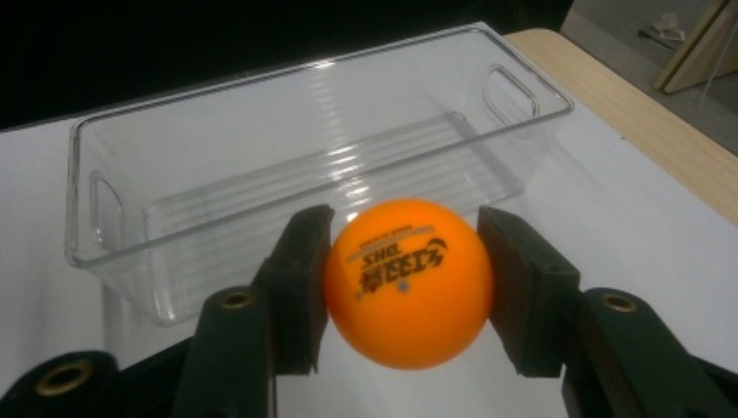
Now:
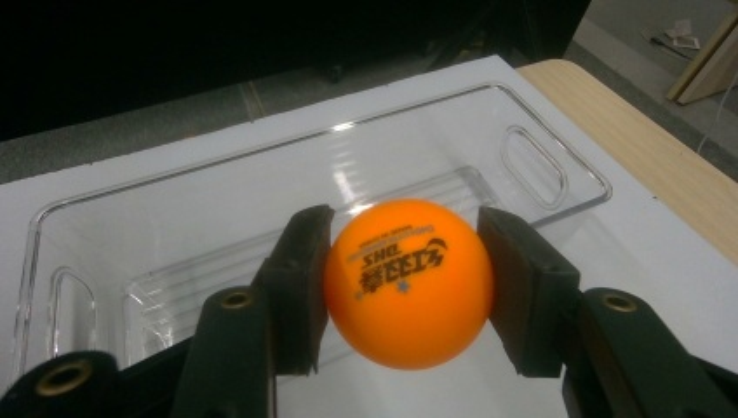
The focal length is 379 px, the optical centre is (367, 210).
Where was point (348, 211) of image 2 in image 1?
[343, 152]
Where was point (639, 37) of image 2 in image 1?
[627, 29]
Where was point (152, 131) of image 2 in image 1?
hidden
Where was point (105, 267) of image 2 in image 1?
[129, 185]
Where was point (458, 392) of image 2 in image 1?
hidden
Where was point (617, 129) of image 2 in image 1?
[592, 87]
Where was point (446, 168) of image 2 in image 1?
[434, 112]
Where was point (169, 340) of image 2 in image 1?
[187, 250]
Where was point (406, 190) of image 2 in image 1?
[397, 132]
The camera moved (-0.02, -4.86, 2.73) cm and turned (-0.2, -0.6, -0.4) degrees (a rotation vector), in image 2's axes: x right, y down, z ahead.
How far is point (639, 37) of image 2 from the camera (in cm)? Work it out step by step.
Same point in image 1: (627, 29)
Lens distortion: small
Without the rotation = (627, 29) rotated by (0.2, 0.6, 0.4) degrees = (635, 28)
Shift in y = 28 - 37 = -9 px, too small to triangulate
Depth: about 168.9 cm
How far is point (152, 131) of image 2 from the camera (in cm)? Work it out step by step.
Same point in image 1: hidden, so can't triangulate
Depth: about 122.4 cm
